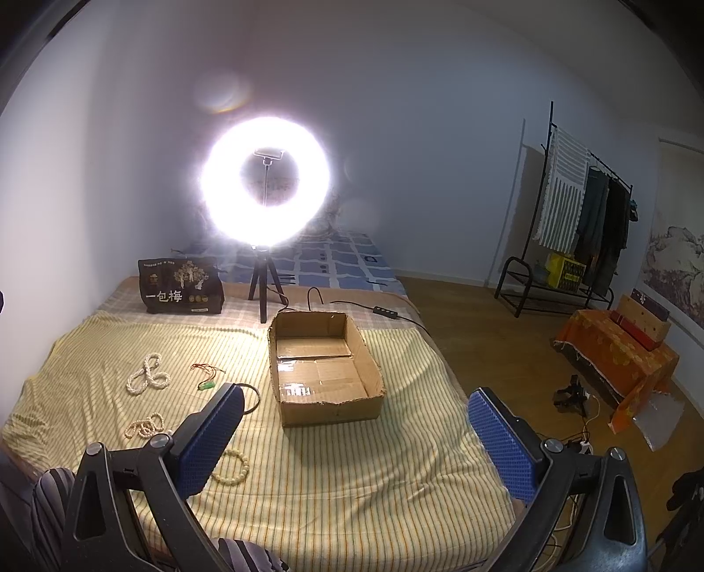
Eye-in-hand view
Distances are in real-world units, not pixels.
How much is the distance from point x=325, y=346 to point x=123, y=254? A rough figure will do. Spell it out.
Answer: seventy-seven centimetres
how far apart point x=339, y=286 and point x=174, y=314
A rough figure will do. Spell it out.
Answer: fifty-five centimetres
how far between point x=429, y=178 and point x=492, y=313
A rough figure will do. Spell it out.
Answer: one hundred seven centimetres
quick q: point x=492, y=313 under 280 centimetres from the cam? True or false?
Answer: true
does the camera sit more than 100 centimetres from point x=429, y=178
True or false?
Answer: true
What's farther from the viewpoint: point x=339, y=286 or point x=174, y=314?
Answer: point x=339, y=286
How far back from the lens is point x=325, y=346? A rough figure will do. Spell it out.
Answer: fifty-nine centimetres
